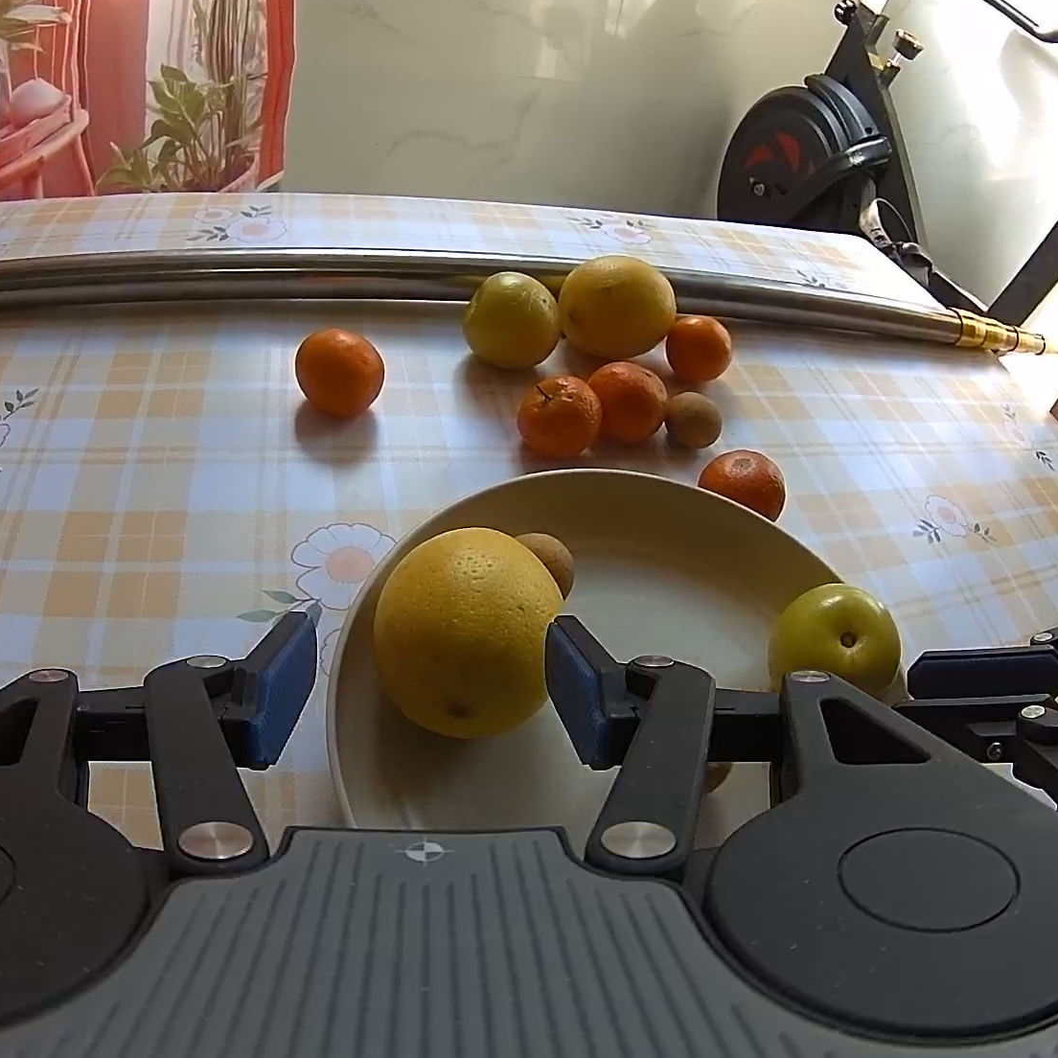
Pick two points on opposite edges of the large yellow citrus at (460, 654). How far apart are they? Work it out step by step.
True size ≈ 5.7 cm
Edge pixels: (443, 736), (488, 528)
Size in the image = √((488 - 443)² + (736 - 528)²) = 213 px
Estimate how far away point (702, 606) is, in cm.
24.7
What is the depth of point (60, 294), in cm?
33.3
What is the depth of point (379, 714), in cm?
19.1
